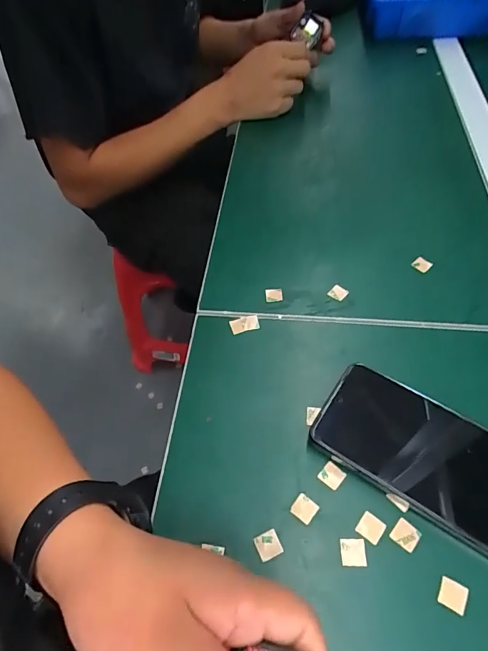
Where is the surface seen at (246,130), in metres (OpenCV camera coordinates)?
(0.003, -0.269, 0.574)

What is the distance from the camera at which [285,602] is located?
0.672ft

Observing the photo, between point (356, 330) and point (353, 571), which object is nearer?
point (353, 571)

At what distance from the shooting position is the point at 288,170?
1.562ft

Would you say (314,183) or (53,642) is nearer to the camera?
(53,642)

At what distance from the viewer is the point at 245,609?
196 mm

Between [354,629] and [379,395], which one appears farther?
[379,395]

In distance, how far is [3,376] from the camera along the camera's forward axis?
331 mm

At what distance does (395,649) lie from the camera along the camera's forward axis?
9.39 inches

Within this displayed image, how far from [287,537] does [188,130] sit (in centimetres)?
53.0

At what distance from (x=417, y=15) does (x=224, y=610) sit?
2.947 feet

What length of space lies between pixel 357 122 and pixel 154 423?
2.795ft

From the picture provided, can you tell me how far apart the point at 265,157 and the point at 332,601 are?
0.427 meters

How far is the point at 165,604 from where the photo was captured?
18.5cm

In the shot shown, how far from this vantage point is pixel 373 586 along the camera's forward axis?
0.842 ft

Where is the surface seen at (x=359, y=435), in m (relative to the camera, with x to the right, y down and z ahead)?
(0.083, 0.079, 0.299)

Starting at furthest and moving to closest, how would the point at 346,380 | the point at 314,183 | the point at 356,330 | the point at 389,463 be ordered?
the point at 314,183 > the point at 356,330 > the point at 346,380 > the point at 389,463

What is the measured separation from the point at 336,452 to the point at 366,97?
56.3 centimetres

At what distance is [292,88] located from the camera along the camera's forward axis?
57.5 cm

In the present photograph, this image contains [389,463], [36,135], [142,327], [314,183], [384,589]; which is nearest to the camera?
[384,589]

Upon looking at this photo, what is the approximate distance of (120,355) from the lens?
1171mm

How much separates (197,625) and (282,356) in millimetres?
204

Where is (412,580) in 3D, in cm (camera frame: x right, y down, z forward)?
(10.4, 15.8, 25.7)
